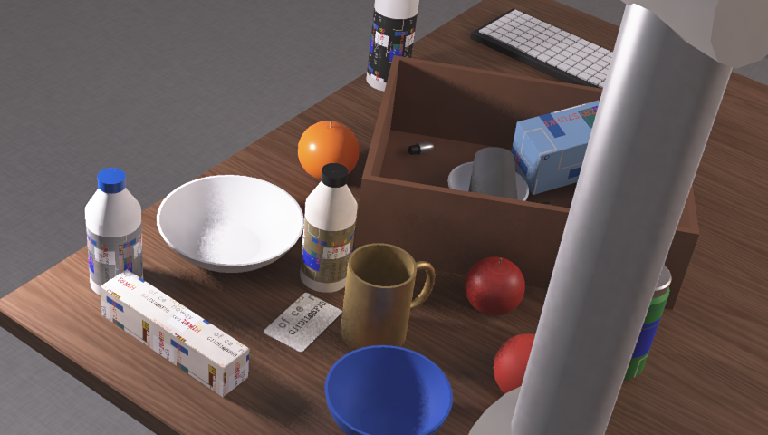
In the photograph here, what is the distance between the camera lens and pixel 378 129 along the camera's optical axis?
1426mm

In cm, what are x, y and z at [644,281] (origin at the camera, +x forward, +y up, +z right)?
(80.4, -4.5, 18.5)

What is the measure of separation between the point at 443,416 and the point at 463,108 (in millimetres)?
567

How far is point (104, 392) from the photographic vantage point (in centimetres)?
121.9

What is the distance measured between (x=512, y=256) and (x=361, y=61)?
75.92 inches

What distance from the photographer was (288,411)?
3.937ft

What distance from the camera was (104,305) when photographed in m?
1.270

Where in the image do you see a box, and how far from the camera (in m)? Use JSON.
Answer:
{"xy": [175, 333], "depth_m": 1.211}

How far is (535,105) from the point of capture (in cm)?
158.4

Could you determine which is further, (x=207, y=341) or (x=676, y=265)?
(x=676, y=265)

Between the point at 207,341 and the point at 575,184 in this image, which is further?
the point at 575,184

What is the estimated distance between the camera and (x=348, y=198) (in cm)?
129.3

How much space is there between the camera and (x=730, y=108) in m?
1.797

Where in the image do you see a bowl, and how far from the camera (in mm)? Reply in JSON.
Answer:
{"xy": [230, 222], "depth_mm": 1432}

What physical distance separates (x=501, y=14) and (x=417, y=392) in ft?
3.085

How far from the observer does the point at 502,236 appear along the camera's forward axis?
136.3 cm

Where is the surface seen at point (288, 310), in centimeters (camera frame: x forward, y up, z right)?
(132.2, -10.8, -11.1)

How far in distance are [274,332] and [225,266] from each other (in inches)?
3.75

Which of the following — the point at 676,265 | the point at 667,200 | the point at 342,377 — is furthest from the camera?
the point at 676,265
